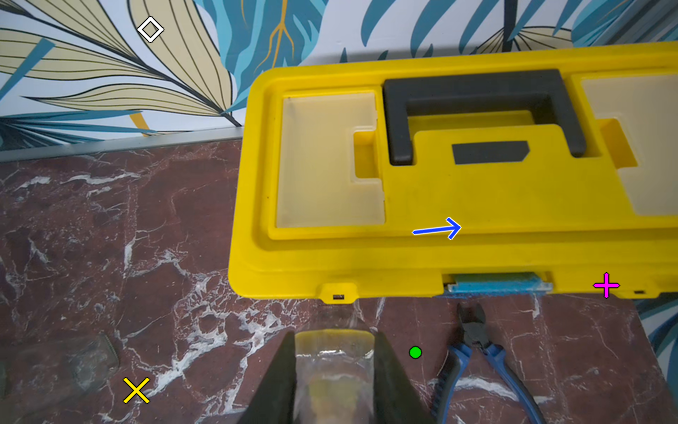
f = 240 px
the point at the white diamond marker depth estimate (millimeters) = 269
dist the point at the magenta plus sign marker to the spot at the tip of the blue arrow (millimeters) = 104
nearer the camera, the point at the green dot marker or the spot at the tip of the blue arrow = spot at the tip of the blue arrow
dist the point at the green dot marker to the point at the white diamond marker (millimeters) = 461
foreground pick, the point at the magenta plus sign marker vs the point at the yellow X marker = point at the magenta plus sign marker
